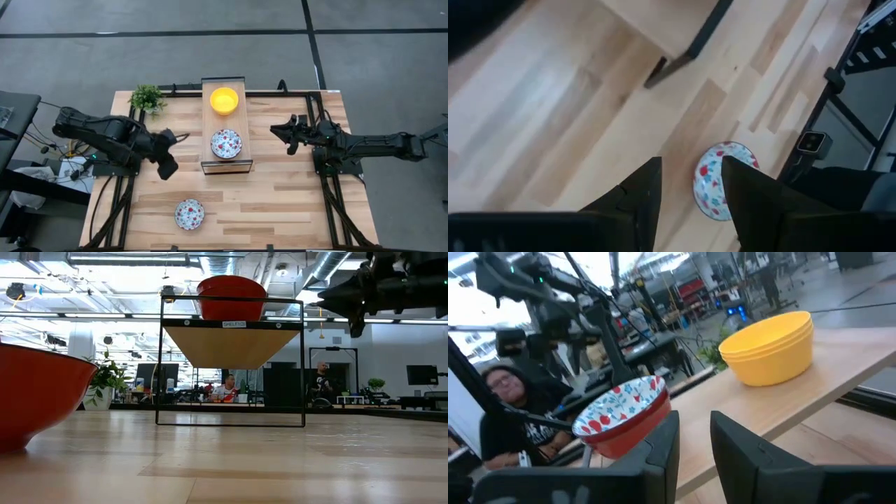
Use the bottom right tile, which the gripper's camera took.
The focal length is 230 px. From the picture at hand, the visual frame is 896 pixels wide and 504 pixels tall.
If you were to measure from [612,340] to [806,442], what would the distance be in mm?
579

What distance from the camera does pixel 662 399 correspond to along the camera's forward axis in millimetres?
250

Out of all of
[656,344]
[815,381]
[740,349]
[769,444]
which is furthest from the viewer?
[656,344]

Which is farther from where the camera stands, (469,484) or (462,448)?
(462,448)

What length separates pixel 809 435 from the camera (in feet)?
1.262

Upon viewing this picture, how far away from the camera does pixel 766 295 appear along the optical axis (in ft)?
14.298

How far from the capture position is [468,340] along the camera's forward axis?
3376 millimetres

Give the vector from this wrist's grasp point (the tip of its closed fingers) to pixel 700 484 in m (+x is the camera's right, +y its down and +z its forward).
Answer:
(0.015, 0.078, 0.100)

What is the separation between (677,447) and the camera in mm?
85

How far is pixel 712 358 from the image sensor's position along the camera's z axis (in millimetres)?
689

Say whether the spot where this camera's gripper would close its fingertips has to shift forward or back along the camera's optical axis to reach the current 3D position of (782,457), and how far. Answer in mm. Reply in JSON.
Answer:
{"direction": "back", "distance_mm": 47}

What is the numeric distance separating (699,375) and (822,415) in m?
0.484

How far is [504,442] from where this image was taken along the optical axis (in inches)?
48.48

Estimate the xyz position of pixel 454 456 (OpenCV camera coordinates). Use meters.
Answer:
(-3.128, 1.110, 3.228)

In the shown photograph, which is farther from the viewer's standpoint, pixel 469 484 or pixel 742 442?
pixel 469 484

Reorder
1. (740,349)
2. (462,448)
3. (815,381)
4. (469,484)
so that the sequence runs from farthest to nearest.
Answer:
(462,448)
(469,484)
(740,349)
(815,381)

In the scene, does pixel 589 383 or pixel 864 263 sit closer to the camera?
pixel 589 383

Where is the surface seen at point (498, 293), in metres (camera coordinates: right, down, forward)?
(-0.288, -0.142, 0.372)

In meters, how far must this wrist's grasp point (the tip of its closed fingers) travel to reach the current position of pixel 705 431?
0.165

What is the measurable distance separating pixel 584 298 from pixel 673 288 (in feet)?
12.379

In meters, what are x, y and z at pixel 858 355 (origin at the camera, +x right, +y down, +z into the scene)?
(0.218, -0.028, 0.262)

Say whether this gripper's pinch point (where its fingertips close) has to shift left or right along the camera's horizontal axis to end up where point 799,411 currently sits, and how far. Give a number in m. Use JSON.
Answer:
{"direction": "right", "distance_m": 0.115}

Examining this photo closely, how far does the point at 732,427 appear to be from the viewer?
85 millimetres

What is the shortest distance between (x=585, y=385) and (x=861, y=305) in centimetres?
357.6

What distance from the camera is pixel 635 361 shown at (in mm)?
1179

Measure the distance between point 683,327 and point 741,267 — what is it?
59.88 inches

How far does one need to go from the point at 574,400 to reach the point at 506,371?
42.8 cm
